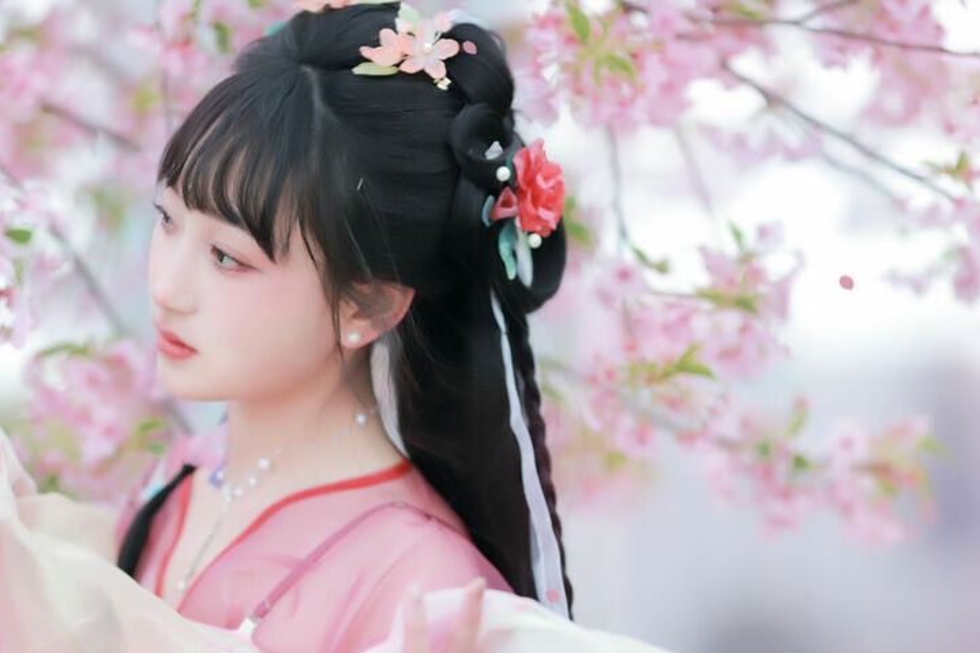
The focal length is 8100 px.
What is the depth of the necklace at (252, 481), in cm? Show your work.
Edges: (173, 593), (373, 407)
Actual size ≈ 17.2 cm
Size in pixels = √((373 - 173)² + (593 - 407)²) = 273 px
Distance from the camera = focal length · actual size / size in pixels = 8100 · 17.2 / 273 = 510.3 cm
